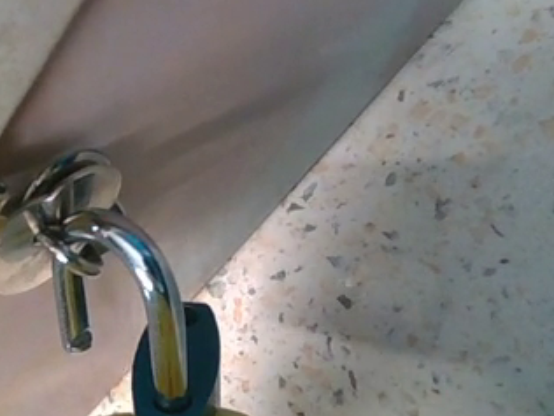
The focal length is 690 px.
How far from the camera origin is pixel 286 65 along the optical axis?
3.81 inches

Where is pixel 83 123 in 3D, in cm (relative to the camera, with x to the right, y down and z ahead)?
(-2.2, -1.0, 7.6)

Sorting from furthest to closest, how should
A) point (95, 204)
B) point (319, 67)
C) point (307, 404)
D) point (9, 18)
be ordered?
point (307, 404), point (319, 67), point (95, 204), point (9, 18)

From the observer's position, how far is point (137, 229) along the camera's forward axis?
7.7 cm

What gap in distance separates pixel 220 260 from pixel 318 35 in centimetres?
5.3

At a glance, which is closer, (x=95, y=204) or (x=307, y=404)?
(x=95, y=204)

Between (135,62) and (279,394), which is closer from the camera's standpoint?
(135,62)

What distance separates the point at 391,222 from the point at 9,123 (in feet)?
0.237

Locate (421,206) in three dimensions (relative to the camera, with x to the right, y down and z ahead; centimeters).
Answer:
(2.4, 0.0, 12.0)

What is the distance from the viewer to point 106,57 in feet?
0.232

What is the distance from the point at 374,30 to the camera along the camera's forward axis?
0.107 metres

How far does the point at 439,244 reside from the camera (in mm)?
118

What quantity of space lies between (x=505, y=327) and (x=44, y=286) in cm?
7.1

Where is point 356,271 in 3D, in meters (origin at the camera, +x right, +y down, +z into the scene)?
(0.014, 0.011, 0.125)

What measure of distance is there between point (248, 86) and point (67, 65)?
31 mm

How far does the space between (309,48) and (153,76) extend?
0.027 m

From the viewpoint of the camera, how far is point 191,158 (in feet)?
0.319

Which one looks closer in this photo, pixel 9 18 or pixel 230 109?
pixel 9 18

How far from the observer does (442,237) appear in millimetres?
118

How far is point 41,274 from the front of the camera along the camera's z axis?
8.7 centimetres

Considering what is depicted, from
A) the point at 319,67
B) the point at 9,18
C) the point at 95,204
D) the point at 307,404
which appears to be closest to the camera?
the point at 9,18

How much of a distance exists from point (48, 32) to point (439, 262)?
0.078 m

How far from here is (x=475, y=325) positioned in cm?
11.5
